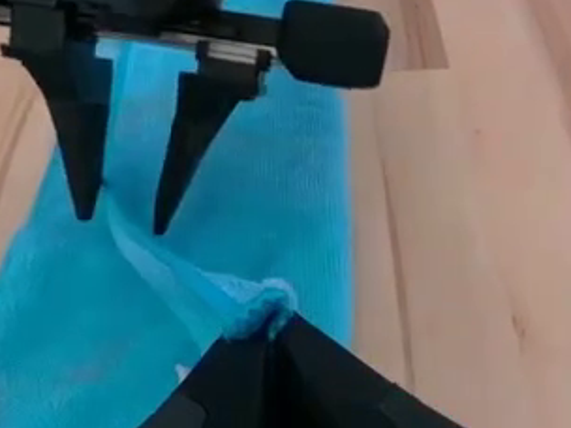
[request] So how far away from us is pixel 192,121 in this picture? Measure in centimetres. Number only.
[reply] 24.0
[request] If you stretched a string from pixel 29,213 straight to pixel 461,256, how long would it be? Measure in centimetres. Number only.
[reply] 21.2
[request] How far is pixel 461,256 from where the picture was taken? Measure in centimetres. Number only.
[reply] 27.7
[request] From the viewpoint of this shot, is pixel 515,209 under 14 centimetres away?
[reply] No
